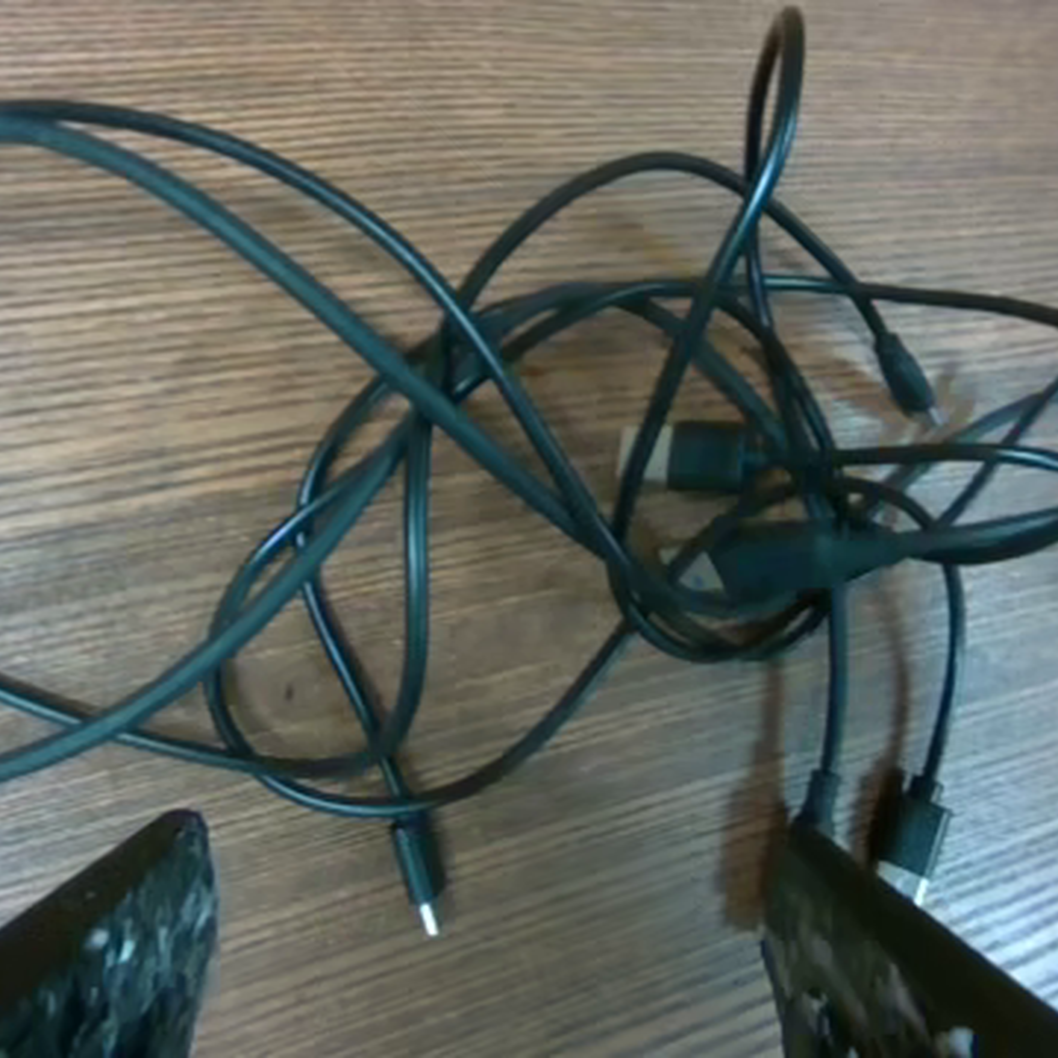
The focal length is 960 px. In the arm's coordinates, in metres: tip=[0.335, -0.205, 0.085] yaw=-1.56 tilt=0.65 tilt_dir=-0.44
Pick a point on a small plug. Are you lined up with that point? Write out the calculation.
Small plug: pixel (415, 839)
Where the gripper would land, going straight down: (345, 759)
Offset right in the picture ≈ 0.015 m
Offset up in the picture ≈ -0.015 m
Picture right, in the arm's axes = (cos(yaw), sin(yaw)) = (cos(-1.56), sin(-1.56)) = (0.011, -1.000)
Picture up, in the arm's axes = (-sin(yaw), cos(yaw)) = (1.000, 0.011)
Move = offset right · picture right + offset up · picture up = 0.015 · (0.011, -1.000) + (-0.015) · (1.000, 0.011) = (-0.015, -0.015) m
Target = tip + move = (0.335, -0.205) + (-0.015, -0.015) = (0.320, -0.220) m
Distance to move = √((-0.015)² + (-0.015)²) = 0.021 m
Lined up (within 0.02 m)? 0.021 ≥ 0.02, so no
